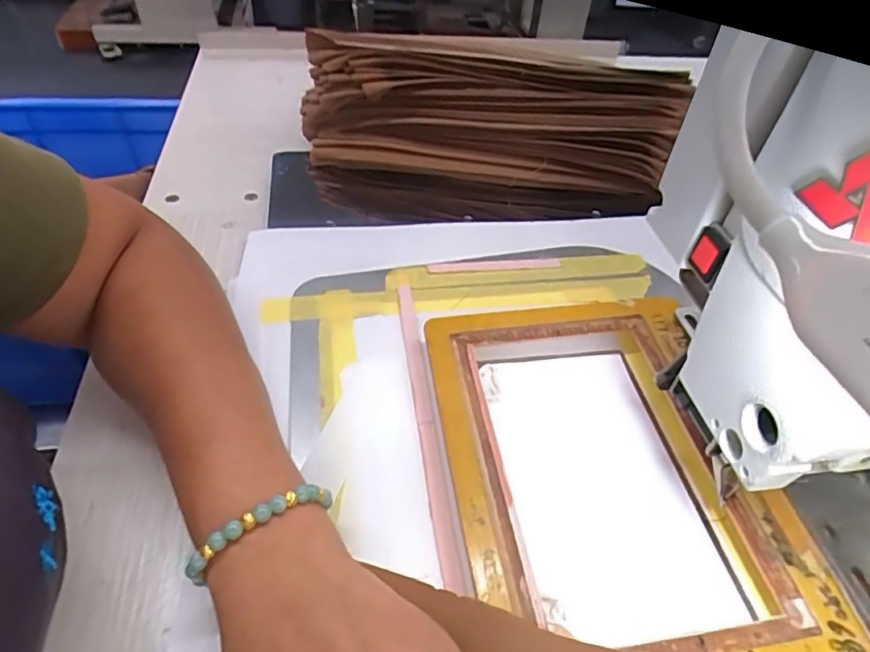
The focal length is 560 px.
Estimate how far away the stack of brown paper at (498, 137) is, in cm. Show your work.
Edges: (300, 122), (676, 139)
True size ≈ 36.5 cm
Size in the image = √((676 − 300)² + (139 − 122)²) = 376 px
Depth = focal length × true size ÷ size in the image = 560 × 36.5 ÷ 376 = 54.4 cm
